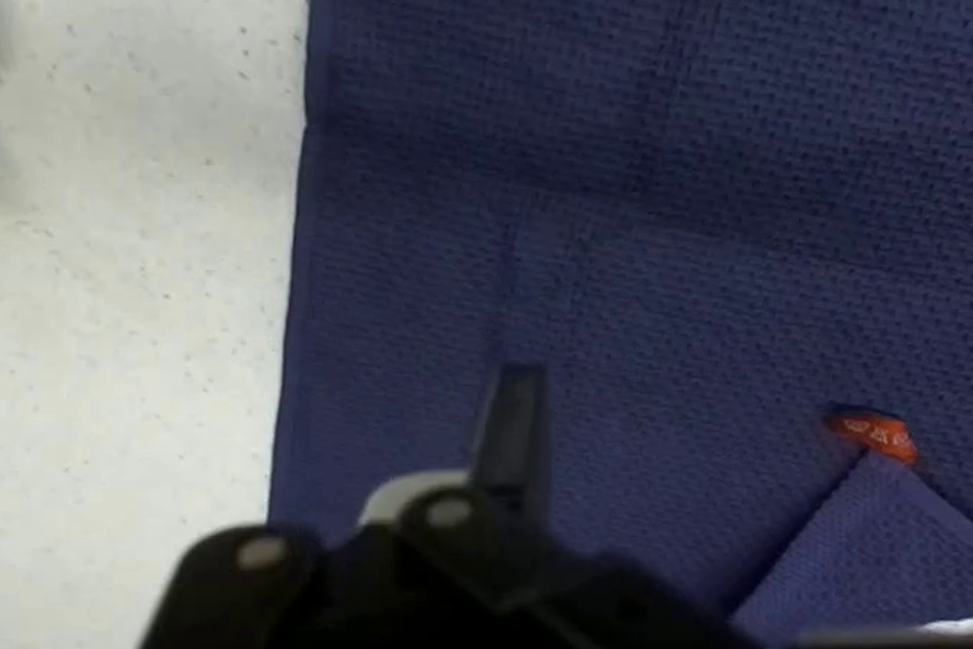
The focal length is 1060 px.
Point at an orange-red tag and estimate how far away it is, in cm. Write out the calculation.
Location: (866, 426)
Endpoints: (838, 412), (915, 448)
Span in the image = √((915 - 838)² + (448 - 412)²) = 85 px
Physical span ≈ 3.1 cm
Distance = focal length × physical span / span in the image = 1060 × 3.1 / 85 = 38.7 cm
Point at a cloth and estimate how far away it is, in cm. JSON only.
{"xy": [795, 143], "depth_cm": 33.4}
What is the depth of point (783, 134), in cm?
33.3
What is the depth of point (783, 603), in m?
0.418
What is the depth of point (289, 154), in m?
0.368
